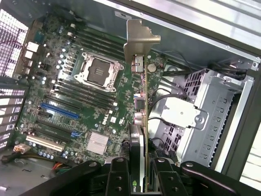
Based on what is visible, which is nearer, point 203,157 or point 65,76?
point 203,157

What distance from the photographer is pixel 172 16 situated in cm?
23.2

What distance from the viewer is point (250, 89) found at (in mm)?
241

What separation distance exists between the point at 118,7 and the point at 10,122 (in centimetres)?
33.3

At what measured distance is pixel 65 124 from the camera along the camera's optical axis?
1.240 ft

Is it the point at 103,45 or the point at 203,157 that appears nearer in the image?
the point at 203,157

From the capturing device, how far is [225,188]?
80mm

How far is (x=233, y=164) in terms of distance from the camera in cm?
24.1

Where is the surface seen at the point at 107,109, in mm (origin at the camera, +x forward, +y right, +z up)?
(378, -54, -22)

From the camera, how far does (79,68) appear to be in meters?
0.375

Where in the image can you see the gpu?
(138, 45)

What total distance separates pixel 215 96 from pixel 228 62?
0.067 meters

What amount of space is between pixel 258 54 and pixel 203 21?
212 millimetres

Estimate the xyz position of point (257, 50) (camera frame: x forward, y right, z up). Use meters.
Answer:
(0.239, 0.192, 0.075)

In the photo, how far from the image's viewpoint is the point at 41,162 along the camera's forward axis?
0.361m

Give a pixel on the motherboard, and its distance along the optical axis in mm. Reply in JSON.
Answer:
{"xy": [87, 112], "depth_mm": 379}

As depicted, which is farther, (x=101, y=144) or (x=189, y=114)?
(x=101, y=144)

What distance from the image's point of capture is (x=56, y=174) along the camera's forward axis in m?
0.316

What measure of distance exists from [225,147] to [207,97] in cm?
10.0
